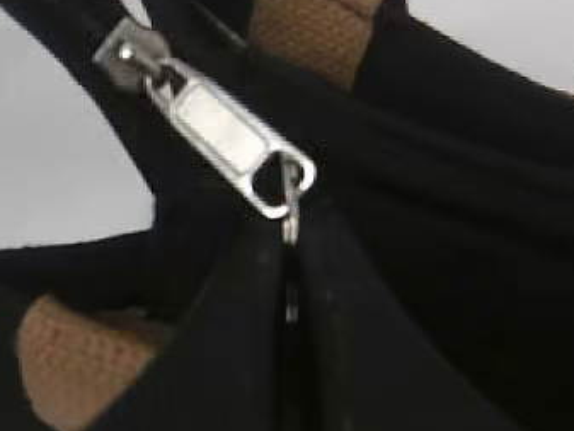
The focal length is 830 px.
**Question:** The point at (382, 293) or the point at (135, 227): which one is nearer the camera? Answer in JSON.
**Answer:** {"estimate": "point at (382, 293)"}

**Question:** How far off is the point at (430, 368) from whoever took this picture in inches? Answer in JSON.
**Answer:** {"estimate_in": 3.2}

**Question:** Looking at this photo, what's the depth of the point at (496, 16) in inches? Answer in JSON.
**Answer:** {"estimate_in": 13.8}

